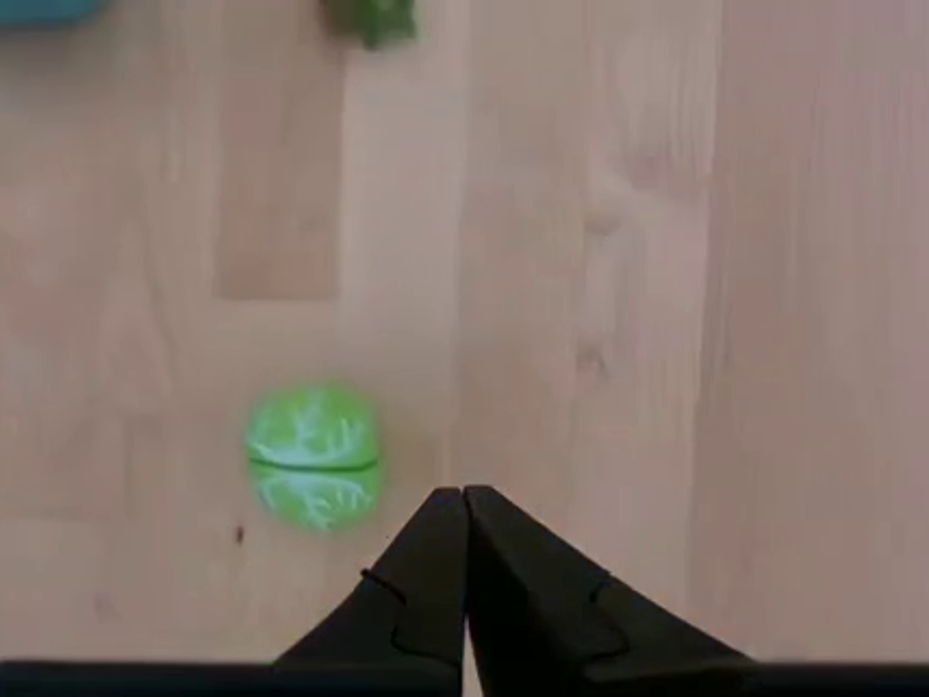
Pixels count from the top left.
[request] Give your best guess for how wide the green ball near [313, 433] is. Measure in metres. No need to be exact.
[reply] The real width of the green ball near [313, 433] is roughly 0.04 metres.
